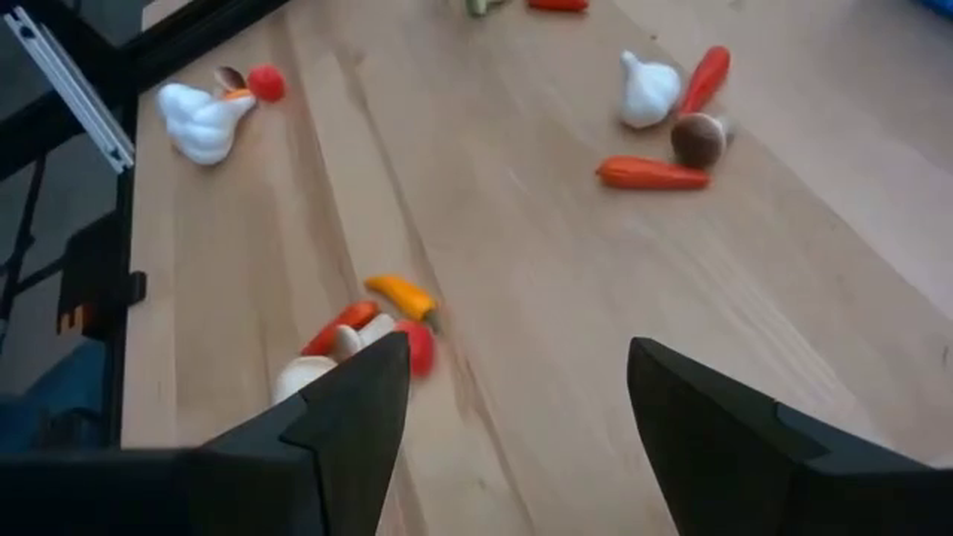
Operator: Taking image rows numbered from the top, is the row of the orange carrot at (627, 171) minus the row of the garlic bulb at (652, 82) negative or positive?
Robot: positive
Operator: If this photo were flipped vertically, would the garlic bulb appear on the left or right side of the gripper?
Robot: right
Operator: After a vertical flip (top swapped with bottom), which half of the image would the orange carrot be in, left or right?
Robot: right
